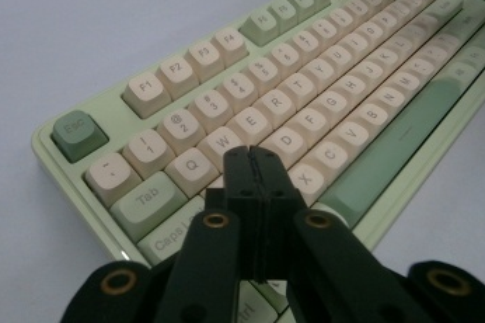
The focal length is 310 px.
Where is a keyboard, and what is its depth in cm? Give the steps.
Location: (346, 79)
Opposite edges: (32, 142), (479, 105)
Size in the image = sqrt((479 - 32)^2 + (142 - 105)^2) = 449 px
True size ≈ 24.4 cm
Distance = focal length * true size / size in the image = 310 * 24.4 / 449 = 16.8 cm
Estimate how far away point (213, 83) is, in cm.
16.4
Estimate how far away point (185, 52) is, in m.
0.166
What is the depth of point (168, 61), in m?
0.157
